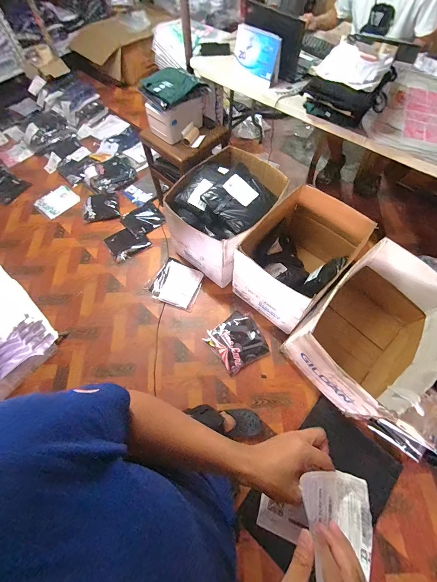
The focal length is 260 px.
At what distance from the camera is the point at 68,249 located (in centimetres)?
167.1

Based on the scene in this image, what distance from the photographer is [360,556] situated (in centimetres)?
31.9

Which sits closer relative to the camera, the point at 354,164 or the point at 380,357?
the point at 380,357

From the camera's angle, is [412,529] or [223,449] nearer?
[223,449]

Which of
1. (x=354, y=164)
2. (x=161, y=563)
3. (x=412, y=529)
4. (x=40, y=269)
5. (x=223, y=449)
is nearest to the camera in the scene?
(x=161, y=563)

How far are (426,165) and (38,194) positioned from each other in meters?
2.459

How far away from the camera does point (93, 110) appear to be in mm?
2228

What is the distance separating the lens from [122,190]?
1896mm

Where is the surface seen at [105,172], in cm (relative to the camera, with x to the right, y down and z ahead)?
(-82.5, -87.0, 188.7)

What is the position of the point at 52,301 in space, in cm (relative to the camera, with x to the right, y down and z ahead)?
(-98.3, 6.1, 154.6)

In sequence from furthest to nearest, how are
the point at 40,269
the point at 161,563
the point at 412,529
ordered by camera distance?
the point at 40,269
the point at 412,529
the point at 161,563

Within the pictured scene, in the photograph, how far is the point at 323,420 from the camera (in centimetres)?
143.5

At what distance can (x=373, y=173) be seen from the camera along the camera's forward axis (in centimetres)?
183.0

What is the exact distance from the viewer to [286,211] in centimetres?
140.1

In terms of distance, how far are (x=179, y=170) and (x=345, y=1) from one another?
4.174ft

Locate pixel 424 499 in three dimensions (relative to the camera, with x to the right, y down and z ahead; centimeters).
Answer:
(87.8, 89.0, 110.5)

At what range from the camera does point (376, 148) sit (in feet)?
3.356

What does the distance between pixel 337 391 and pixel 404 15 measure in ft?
6.019

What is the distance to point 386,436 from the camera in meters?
1.214

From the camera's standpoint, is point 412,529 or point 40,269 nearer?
point 412,529

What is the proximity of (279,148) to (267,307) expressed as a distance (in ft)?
4.798

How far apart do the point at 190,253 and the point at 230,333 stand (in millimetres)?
520

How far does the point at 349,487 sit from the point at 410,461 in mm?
1138
